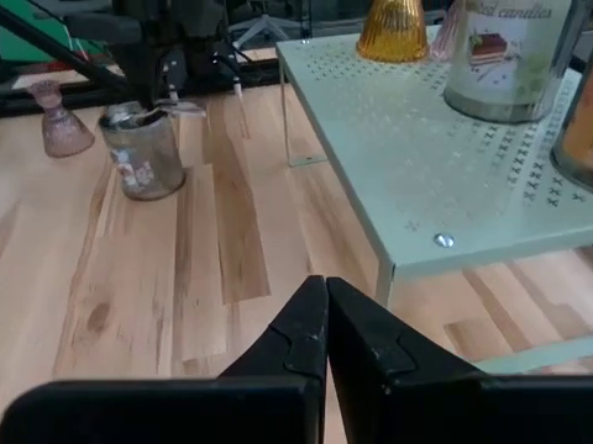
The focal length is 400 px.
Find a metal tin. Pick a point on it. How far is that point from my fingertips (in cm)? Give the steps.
Where the fingertips would meet: pixel (331, 290), depth ≈ 10.9 cm
Metal tin: pixel (517, 37), depth ≈ 23.9 cm
Ahead = object depth − fingertip depth = 23.9 − 10.9 = 13.0 cm
Right of the fingertips ≈ 12.4 cm
Down from the fingertips ≈ -13.0 cm
Total distance = √(ahead² + right² + down²) = √(13.0² + 12.4² + (-13.0)²) = 22.2 cm
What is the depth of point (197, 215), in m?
0.449
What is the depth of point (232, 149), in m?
0.548
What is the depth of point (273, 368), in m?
0.060
